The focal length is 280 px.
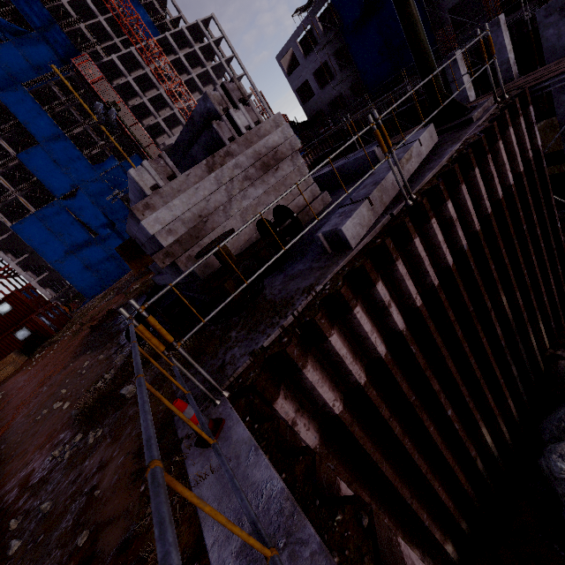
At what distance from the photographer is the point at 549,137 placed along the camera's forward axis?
48.1 ft

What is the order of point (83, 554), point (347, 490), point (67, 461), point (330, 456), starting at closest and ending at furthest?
point (347, 490), point (83, 554), point (330, 456), point (67, 461)

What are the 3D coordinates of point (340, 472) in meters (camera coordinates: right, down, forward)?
(0.74, 2.45, 3.64)

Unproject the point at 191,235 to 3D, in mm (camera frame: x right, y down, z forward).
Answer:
(-1842, -952, 5695)

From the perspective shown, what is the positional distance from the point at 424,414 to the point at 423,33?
7239mm

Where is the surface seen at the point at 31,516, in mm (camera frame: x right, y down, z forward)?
(-3020, 2818, 3396)

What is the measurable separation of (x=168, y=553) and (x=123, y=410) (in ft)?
14.7

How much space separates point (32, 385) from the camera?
11234 millimetres

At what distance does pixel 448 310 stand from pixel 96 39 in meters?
82.6

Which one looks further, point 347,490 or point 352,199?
point 352,199

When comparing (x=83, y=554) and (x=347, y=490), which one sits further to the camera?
(x=83, y=554)

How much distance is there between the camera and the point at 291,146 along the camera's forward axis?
6.62 metres

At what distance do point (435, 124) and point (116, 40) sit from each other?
7474 cm

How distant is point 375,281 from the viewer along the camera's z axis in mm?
3770

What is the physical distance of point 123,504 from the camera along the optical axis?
2.64 m

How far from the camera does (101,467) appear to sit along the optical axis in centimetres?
334

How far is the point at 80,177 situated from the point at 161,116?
22.2m

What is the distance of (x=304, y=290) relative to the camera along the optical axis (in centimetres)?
400

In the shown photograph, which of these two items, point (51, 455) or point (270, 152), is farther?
point (270, 152)

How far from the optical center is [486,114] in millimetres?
5641

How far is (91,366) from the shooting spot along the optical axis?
7633 millimetres

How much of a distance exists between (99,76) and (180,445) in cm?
6646

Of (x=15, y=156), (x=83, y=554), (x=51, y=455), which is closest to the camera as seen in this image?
(x=83, y=554)
